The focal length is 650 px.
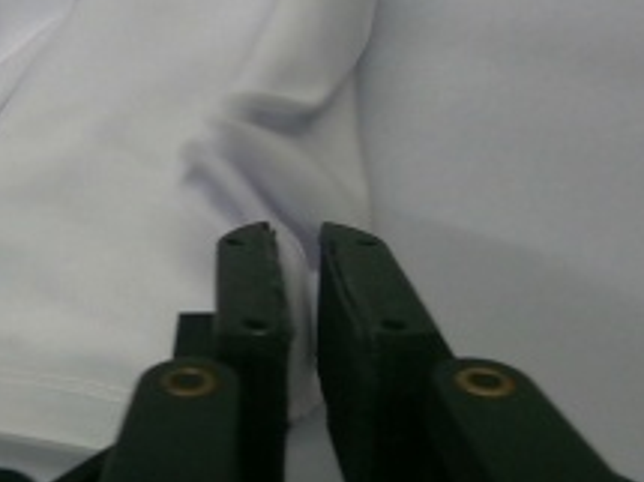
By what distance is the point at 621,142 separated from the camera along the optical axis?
0.141 m

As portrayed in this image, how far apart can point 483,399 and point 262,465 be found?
0.088ft

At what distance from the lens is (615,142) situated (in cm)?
14.1

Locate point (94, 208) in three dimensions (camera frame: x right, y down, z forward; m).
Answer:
(-0.049, -0.007, 0.136)

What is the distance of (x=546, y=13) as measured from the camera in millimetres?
157

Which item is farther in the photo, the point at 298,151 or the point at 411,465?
the point at 298,151

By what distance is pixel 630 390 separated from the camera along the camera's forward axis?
0.120m

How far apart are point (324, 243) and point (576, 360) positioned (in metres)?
0.056

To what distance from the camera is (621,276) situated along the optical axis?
129mm

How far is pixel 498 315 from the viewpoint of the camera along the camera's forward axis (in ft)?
0.418

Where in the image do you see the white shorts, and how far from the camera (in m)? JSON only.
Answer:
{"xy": [58, 145], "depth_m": 0.146}

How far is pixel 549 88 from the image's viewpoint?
0.148 m

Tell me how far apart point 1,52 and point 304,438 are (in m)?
0.140

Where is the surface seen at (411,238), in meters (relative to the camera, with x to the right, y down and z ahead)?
(0.018, -0.001, 0.136)

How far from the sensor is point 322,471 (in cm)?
11.3

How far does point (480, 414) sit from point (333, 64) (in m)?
0.097

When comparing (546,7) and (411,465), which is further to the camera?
(546,7)
